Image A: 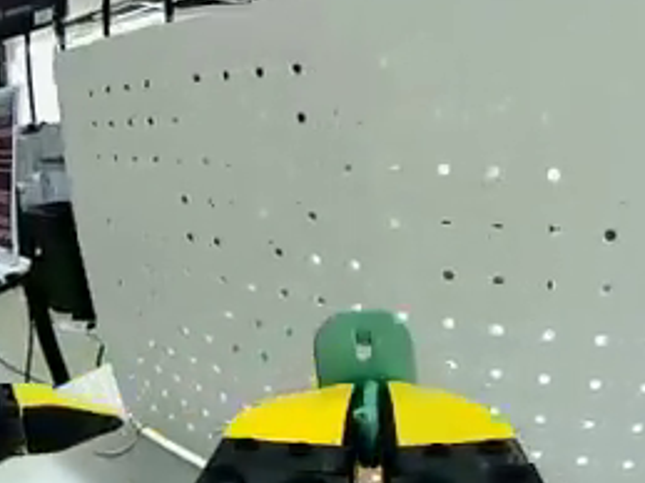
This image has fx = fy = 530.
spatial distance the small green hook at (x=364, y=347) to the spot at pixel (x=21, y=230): 26.8 inches
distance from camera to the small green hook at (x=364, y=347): 5.3 inches
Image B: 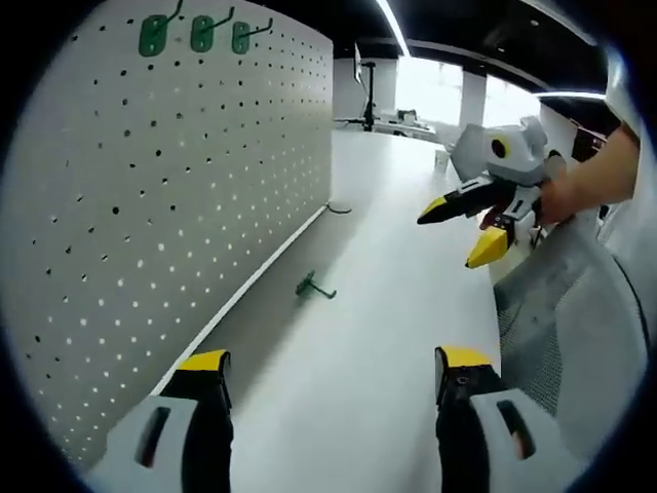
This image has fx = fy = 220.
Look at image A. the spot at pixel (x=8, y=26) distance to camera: 20.2 inches
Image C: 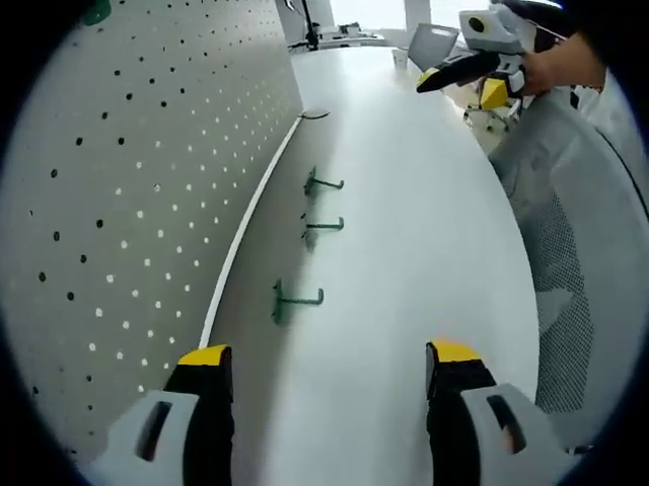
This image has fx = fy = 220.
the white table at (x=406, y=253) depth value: 8.0 inches
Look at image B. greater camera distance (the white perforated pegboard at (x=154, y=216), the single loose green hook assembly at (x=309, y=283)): The single loose green hook assembly
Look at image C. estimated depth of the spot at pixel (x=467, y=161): 10.3 inches
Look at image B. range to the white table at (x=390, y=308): 10.4 inches
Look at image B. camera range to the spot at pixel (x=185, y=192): 6.3 inches
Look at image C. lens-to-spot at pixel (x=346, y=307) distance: 7.4 inches
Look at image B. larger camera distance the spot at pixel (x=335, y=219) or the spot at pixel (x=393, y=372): The spot at pixel (x=335, y=219)
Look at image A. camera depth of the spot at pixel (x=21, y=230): 25.9 inches
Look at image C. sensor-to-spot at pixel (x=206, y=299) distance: 7.5 inches
